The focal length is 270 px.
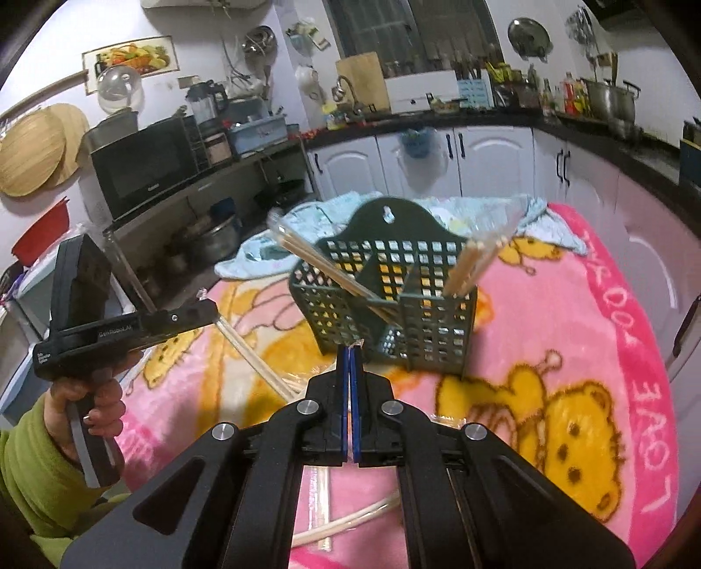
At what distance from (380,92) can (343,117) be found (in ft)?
1.09

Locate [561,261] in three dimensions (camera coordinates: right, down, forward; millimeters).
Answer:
(340, -41, 329)

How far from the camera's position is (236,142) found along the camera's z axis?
105.6cm

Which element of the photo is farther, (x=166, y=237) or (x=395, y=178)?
(x=395, y=178)

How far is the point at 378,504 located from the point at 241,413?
7.38 inches

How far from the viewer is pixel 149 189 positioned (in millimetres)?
685

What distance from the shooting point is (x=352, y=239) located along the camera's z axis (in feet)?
0.95

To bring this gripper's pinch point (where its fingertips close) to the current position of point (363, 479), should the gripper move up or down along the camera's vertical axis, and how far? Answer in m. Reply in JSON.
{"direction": "down", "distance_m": 0.129}

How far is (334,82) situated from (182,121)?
1321 mm

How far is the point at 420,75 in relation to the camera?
52.69 inches

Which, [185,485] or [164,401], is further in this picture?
[164,401]

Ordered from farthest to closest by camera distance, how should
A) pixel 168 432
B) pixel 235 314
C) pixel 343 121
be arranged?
pixel 343 121
pixel 235 314
pixel 168 432

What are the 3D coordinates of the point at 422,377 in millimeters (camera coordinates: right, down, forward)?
(78, 94, 262)

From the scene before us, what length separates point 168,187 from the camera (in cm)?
74.9

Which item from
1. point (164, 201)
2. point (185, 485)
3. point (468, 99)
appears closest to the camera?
point (185, 485)

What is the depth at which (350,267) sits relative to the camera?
1.025 ft

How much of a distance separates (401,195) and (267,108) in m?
1.00

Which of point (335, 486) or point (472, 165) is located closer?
point (335, 486)

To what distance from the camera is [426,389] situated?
249 millimetres

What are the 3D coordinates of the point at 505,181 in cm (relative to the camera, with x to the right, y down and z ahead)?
(79.7, -53.6, 111.3)

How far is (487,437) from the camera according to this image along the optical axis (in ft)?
0.20

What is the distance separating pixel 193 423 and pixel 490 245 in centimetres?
36.4

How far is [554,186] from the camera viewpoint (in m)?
0.79

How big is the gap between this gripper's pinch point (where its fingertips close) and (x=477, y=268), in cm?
9.4

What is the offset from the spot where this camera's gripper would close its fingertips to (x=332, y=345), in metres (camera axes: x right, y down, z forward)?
(-0.019, 0.030, 0.179)

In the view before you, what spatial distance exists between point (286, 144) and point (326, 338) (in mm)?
1320

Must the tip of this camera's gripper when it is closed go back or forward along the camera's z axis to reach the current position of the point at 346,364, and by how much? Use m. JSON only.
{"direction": "back", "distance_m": 0.024}
